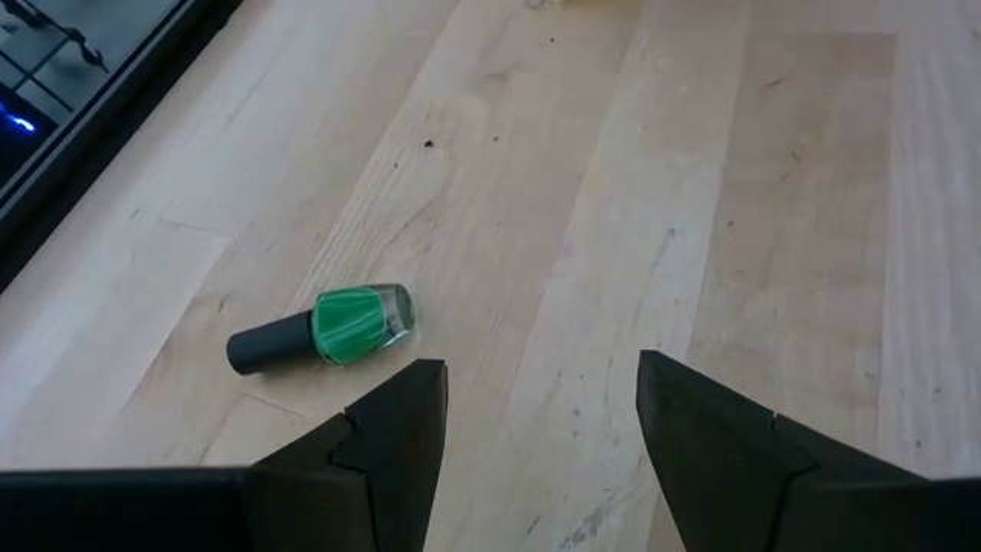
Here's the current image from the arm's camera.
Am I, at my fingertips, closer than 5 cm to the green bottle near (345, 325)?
No
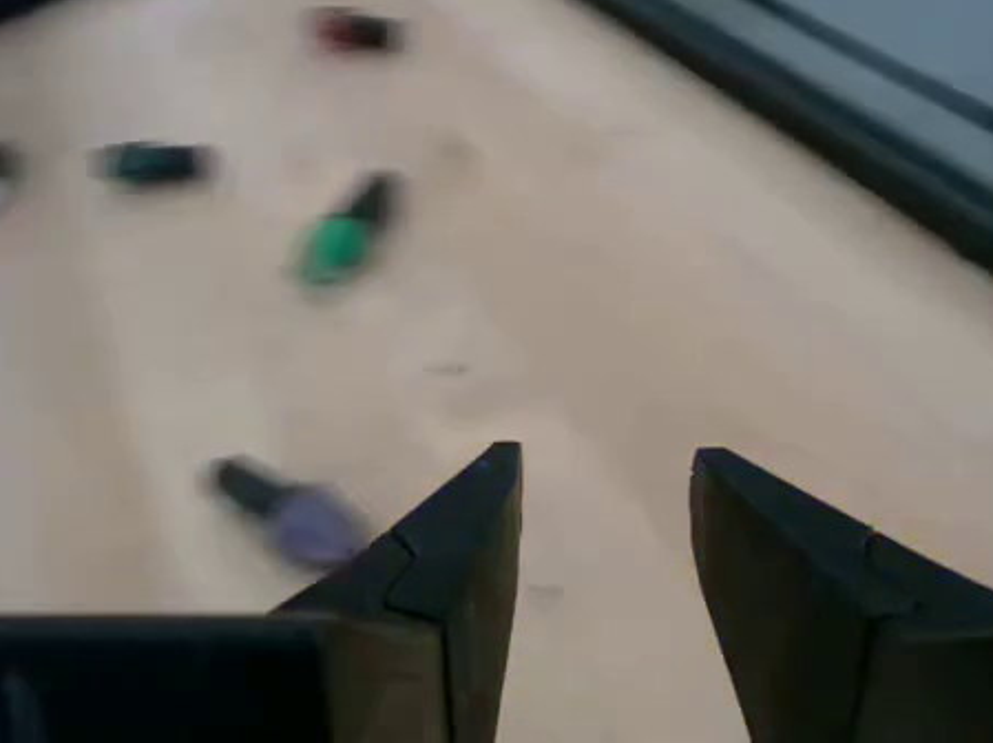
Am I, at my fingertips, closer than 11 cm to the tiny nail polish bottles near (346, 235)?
No
